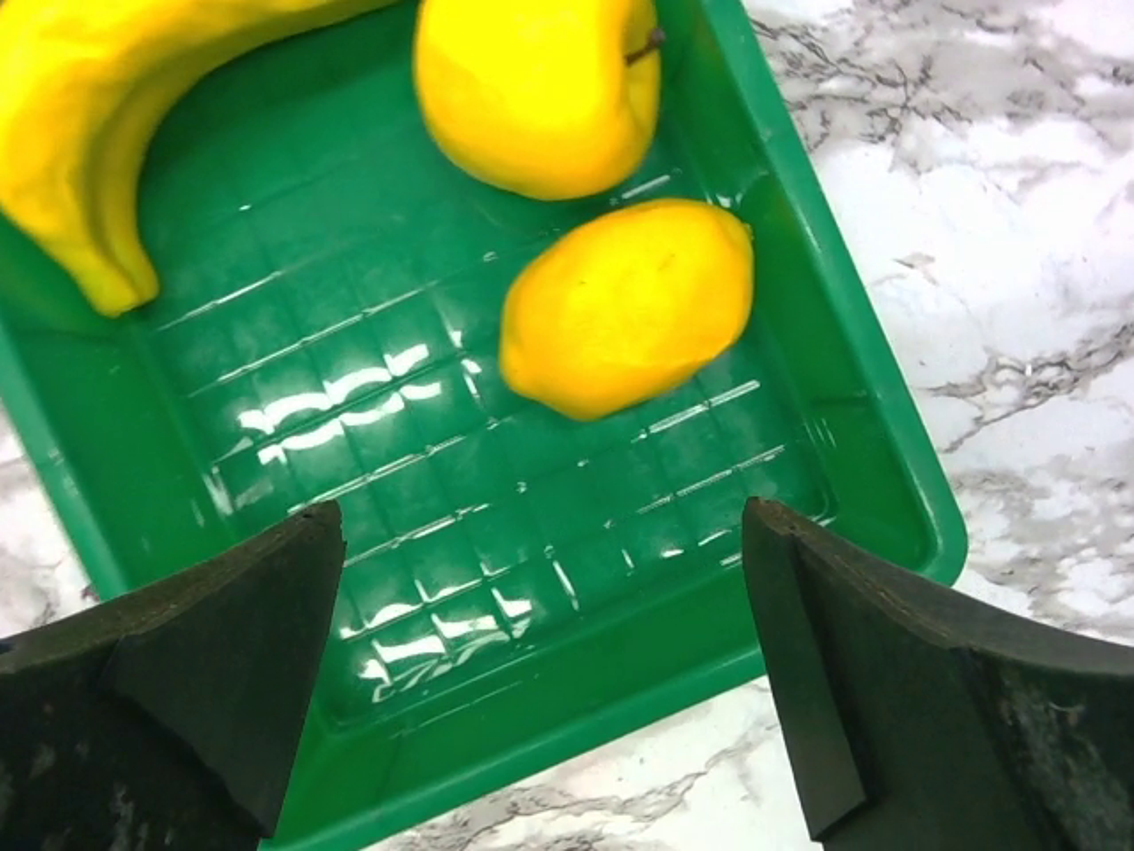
the yellow lemon at 640,296 width (real) (meters)	0.054
object length the yellow lemon at 640,296 (meters)	0.085
real distance the yellow lemon at 640,296 to the green tray at 541,598 (meters)	0.126
the green tray depth (meters)	0.265
the yellow lemon at 640,296 camera distance (meters)	0.197
the banana distance from lens (meters)	0.194
